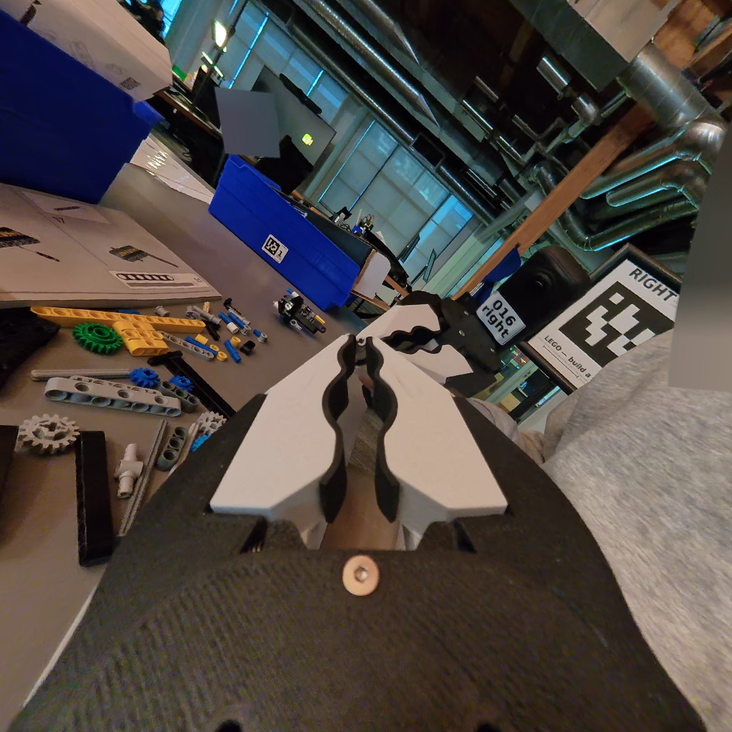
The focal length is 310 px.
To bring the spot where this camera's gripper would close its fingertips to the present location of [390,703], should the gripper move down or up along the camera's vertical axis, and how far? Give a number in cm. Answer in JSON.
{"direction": "down", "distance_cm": 5.7}

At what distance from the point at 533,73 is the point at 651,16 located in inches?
61.06

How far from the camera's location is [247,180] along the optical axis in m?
0.502

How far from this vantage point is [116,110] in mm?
237

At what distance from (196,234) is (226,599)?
46.9 centimetres

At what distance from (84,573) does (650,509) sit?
0.950 ft

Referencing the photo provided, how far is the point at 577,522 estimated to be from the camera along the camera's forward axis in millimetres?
62

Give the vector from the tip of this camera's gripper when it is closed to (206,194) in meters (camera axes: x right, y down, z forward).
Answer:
(-0.318, -0.327, 0.459)

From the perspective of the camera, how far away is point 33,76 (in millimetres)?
189

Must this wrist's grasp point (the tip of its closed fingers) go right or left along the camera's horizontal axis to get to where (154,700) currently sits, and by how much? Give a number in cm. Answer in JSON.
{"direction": "left", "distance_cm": 2.6}

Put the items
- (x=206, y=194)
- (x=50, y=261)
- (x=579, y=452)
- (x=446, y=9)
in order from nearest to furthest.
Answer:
(x=50, y=261) → (x=579, y=452) → (x=206, y=194) → (x=446, y=9)

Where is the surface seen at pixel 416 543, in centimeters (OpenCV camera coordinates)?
(3.6, 12.9, 22.3)

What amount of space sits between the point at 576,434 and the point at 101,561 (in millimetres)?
342

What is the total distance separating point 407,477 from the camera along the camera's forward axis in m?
0.070

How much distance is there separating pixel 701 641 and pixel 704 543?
0.158ft

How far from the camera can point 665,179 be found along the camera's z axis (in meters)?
2.108

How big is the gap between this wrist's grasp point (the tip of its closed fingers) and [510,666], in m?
0.126

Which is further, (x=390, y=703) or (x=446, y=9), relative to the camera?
(x=446, y=9)

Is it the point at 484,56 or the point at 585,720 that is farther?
the point at 484,56

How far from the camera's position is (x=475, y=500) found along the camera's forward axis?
66mm

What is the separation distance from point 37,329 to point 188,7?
7.797 metres

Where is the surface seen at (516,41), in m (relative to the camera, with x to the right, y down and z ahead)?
(1.435, -3.093, 2.929)

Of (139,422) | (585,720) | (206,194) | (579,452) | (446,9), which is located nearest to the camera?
(585,720)

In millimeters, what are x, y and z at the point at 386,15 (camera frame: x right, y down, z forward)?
(236, -4049, 3547)

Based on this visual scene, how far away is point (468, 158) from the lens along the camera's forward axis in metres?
4.577

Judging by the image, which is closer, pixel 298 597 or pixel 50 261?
pixel 298 597

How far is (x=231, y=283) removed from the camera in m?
0.371
